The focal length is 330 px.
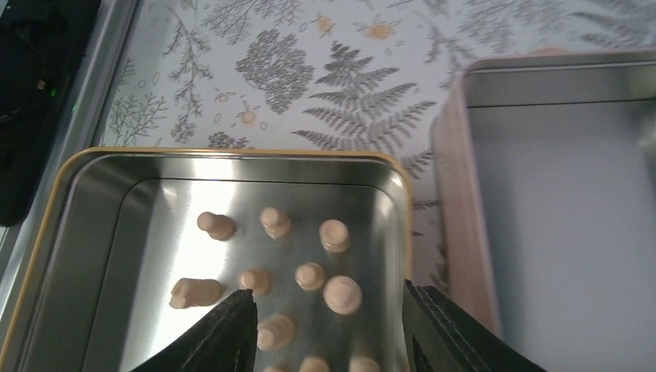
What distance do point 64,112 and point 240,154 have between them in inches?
6.79

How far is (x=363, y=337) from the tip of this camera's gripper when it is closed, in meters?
0.108

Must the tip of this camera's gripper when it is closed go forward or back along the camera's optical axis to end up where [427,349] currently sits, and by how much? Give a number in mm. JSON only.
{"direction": "back", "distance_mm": 36}

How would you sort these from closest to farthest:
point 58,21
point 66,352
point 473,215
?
point 473,215 → point 66,352 → point 58,21

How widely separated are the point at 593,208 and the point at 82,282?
312mm

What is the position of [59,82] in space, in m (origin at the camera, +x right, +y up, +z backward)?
(-0.202, 0.079, -0.245)

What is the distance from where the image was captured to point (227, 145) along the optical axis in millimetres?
235

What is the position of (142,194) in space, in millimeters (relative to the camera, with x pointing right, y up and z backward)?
(-124, -4, -219)

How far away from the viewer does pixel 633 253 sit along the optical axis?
7.86 inches

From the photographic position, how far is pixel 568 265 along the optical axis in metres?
0.199

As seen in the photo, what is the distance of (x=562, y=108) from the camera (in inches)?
8.92

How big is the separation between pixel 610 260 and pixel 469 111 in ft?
0.410

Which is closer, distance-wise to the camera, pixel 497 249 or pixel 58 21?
pixel 497 249

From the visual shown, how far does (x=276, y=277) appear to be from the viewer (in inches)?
7.93

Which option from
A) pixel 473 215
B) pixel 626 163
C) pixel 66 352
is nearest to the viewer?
pixel 473 215

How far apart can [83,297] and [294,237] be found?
0.411 ft

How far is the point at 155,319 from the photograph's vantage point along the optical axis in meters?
0.198

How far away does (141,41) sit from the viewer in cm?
26.8

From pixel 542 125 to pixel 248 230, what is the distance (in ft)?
0.686

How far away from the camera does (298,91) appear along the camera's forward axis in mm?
245

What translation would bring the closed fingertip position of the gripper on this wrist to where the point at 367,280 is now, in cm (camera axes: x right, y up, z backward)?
(2.1, -2.1, -10.3)

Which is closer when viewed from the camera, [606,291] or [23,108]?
[606,291]

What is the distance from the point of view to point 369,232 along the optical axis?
0.207 meters

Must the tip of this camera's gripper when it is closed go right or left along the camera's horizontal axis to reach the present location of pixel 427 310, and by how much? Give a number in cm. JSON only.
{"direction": "right", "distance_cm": 1.9}

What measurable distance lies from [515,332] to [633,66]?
6.51 inches

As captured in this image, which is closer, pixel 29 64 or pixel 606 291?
pixel 606 291

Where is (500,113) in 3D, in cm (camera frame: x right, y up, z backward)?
(11.7, 5.2, -22.7)
